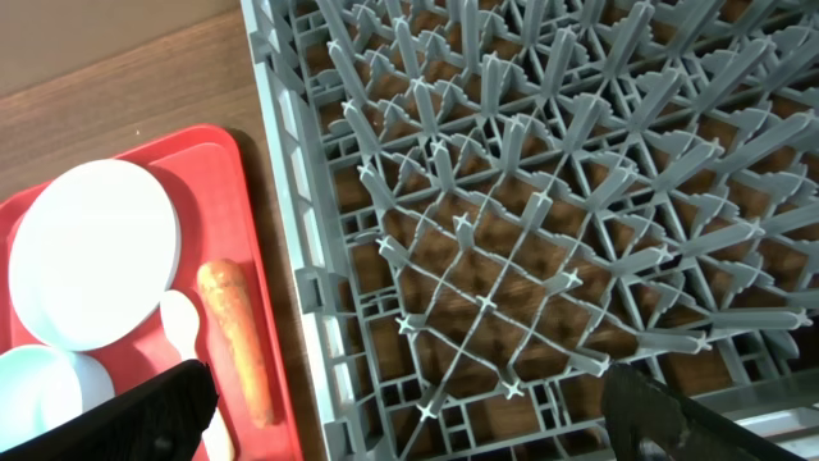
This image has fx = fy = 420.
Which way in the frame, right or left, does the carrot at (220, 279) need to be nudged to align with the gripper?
right

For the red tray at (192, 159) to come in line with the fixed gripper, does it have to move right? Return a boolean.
true

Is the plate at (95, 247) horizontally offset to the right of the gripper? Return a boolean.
false

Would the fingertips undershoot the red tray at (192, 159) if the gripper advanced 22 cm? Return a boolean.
true

